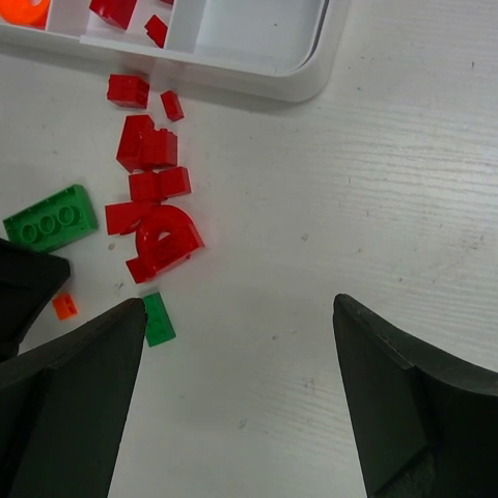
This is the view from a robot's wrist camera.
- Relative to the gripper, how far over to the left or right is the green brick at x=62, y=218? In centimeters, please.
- left 12.2 centimeters
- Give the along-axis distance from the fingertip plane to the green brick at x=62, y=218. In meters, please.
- 0.112 meters
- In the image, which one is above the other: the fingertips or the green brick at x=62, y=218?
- the green brick at x=62, y=218
